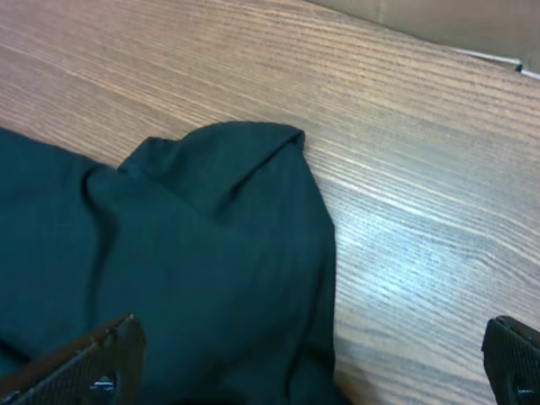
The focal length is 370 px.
Relative to the jaws, the side-to-side position of the dark fabric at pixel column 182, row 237 is 4 in to the left.
The forward distance from the fingertips along the tool axis to the dark fabric is 8 in.
